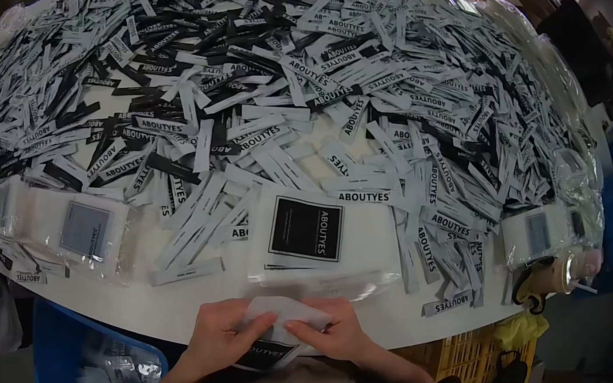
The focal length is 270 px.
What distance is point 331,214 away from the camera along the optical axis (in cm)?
40.9

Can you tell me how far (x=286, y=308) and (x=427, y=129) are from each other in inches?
16.53

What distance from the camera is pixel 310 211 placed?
406mm

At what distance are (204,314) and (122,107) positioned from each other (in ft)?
1.464

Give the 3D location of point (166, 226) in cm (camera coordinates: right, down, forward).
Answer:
(-22.2, 5.9, 38.6)

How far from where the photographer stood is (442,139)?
1.610ft

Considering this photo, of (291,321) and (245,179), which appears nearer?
(291,321)

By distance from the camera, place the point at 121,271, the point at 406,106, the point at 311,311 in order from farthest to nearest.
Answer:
the point at 406,106
the point at 121,271
the point at 311,311

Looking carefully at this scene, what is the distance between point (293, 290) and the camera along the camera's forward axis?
1.217 ft

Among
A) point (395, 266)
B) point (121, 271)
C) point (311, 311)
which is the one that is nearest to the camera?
point (311, 311)

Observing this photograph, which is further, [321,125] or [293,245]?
[321,125]

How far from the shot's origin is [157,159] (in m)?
0.385

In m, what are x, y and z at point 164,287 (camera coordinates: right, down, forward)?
(-0.216, 0.157, 0.358)

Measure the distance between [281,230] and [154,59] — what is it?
1.559 feet

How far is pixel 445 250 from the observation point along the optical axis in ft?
1.415

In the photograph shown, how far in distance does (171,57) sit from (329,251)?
1.699ft

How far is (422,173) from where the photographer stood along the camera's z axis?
47.1 centimetres

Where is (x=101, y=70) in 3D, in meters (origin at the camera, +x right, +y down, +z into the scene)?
(-0.489, -0.293, 0.458)

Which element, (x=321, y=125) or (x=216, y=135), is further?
(x=321, y=125)

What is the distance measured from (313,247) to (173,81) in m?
0.418

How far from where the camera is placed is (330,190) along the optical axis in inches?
17.50

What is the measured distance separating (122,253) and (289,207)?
0.274m

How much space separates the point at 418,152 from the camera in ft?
1.473
